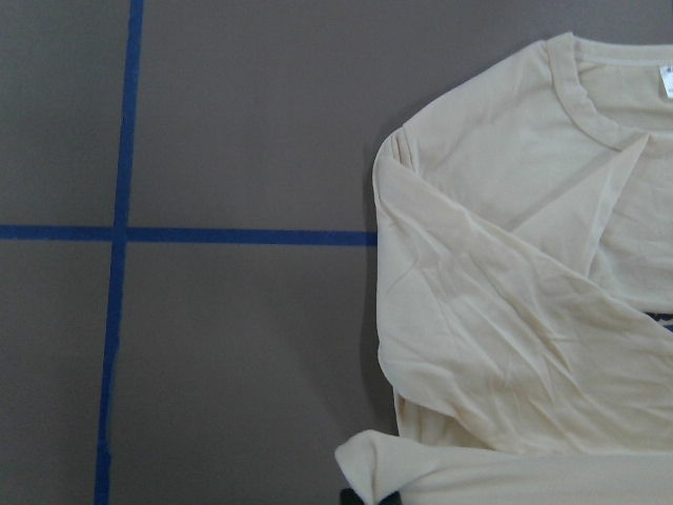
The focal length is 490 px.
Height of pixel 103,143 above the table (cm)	0.0
